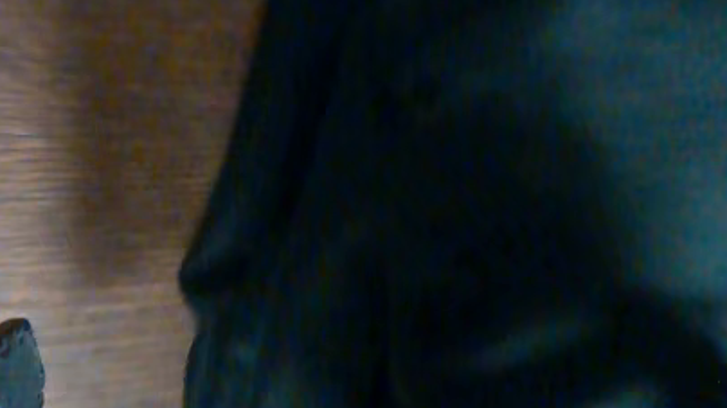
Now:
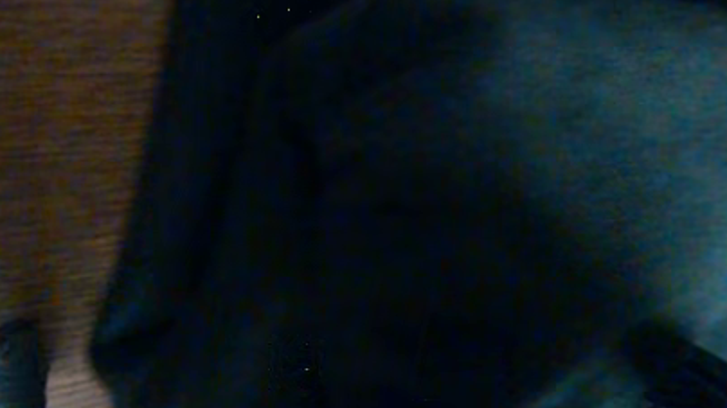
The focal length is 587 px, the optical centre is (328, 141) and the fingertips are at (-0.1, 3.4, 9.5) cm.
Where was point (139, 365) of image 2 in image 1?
[223, 290]
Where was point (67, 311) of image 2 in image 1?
[163, 241]
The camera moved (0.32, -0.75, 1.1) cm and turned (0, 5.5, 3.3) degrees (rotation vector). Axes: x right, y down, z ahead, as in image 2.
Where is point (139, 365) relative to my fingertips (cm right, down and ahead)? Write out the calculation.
Same point in image 1: (223, 290)
Lens distortion: small
Corrected for the turn = (223, 290) rotated by (0, -5.5, -3.3) degrees = (173, 301)
Shift in y = 301 - 365 = -64 px
Pixels from centre = 301 - 141 = 160 px
Depth = (focal length × move down - pixels from centre × move ahead) / shift = (587 × (-0.75) - 160 × 1.1) / (-64) = (-440.25 - 176) / (-64) = -616.25 / (-64) = 9.6 cm
Right of the camera = (x - centre x) × depth / focal length = (139 - 328) × 9.6 / 587 = -3.1 cm
Down from the camera = (y - centre y) × depth / focal length = (365 - 141) × 9.6 / 587 = 3.7 cm
From the fingertips = (right, down, depth) - fingertips = (-3.1, 3.7, 9.6) - (-0.1, 3.4, 9.5) = (-3.0, 0.3, 0.1) cm
Between the fingers? maybe
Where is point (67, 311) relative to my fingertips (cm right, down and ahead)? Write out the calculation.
Same point in image 1: (163, 241)
Lens distortion: small
Corrected for the turn = (163, 241) rotated by (0, -5.5, -3.3) degrees = (107, 255)
Shift in y = 255 - 311 = -56 px
Pixels from centre = 255 - 141 = 114 px
Depth = (focal length × move down - pixels from centre × move ahead) / shift = (587 × (-0.75) - 114 × 1.1) / (-56) = (-440.25 - 125.4) / (-56) = -565.65 / (-56) = 10.1 cm
Right of the camera = (x - centre x) × depth / focal length = (67 - 328) × 10.1 / 587 = -4.5 cm
Down from the camera = (y - centre y) × depth / focal length = (311 - 141) × 10.1 / 587 = 2.9 cm
From the fingertips = (right, down, depth) - fingertips = (-4.5, 2.9, 10.1) - (-0.1, 3.4, 9.5) = (-4.4, -0.5, 0.6) cm
Between the fingers? maybe
